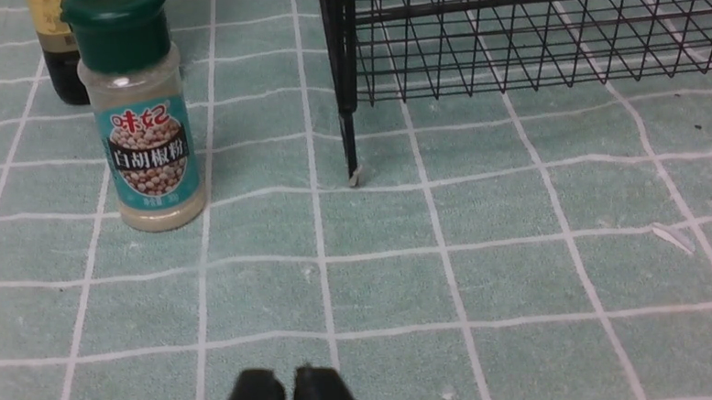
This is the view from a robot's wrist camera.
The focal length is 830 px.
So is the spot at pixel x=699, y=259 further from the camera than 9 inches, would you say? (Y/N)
Y.
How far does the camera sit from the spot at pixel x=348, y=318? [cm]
30.8
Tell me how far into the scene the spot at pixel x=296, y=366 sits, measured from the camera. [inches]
11.4
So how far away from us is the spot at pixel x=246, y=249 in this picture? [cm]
33.6
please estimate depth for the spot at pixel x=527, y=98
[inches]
16.3
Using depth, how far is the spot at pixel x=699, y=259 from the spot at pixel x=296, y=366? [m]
0.159
